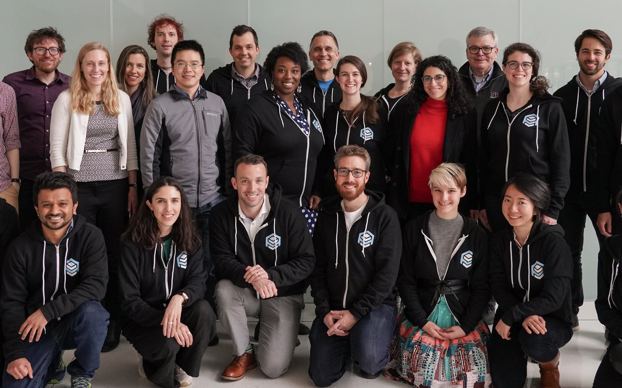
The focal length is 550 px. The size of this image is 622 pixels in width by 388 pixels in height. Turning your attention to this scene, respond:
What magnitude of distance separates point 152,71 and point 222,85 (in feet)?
1.82

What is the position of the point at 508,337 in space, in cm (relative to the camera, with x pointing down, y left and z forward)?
(70, -96, 268)

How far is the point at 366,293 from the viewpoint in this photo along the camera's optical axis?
283 centimetres

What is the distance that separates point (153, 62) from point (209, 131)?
1.00 meters

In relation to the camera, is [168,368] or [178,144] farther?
[178,144]

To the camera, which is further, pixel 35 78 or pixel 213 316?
pixel 35 78

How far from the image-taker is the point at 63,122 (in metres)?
3.07

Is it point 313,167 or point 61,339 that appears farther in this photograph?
point 313,167

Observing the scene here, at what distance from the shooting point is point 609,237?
8.72ft

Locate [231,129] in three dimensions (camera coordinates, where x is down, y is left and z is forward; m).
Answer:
(-0.39, 0.49, 3.38)

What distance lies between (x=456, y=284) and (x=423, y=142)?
0.84 m

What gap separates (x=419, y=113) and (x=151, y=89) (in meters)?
1.68

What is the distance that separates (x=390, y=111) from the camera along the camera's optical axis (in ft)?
11.5

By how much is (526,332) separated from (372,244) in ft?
2.79

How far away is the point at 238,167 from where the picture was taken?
116 inches

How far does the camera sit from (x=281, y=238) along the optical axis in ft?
9.73

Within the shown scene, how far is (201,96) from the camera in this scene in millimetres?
3246

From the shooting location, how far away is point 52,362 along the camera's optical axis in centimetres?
266

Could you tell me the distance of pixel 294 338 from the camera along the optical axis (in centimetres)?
296

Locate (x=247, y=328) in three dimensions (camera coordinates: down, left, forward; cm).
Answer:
(75, 35, 310)

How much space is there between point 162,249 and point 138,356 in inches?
23.8
